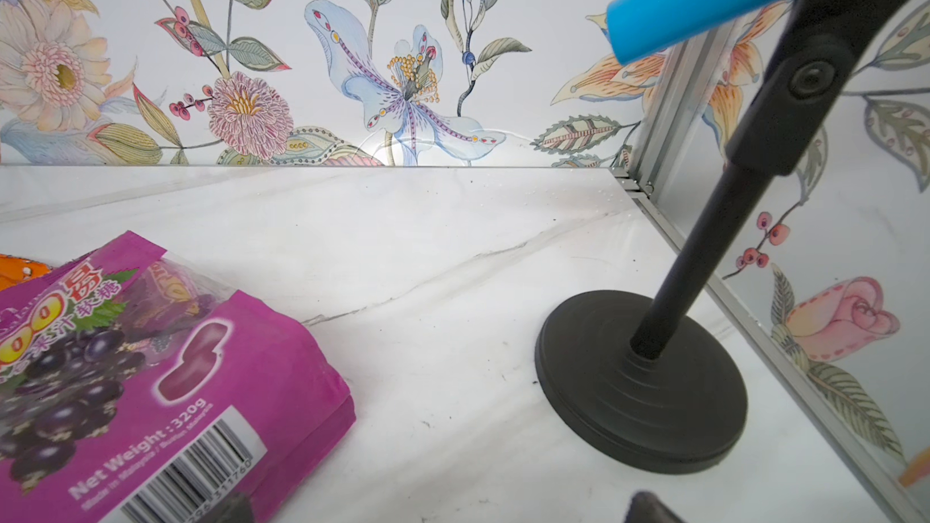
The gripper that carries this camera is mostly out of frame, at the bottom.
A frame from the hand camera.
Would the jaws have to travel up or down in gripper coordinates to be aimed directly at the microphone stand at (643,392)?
Down.

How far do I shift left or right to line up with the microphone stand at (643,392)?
Right: 11.5 centimeters.

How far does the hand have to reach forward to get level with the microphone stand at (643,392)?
11.0 centimeters.

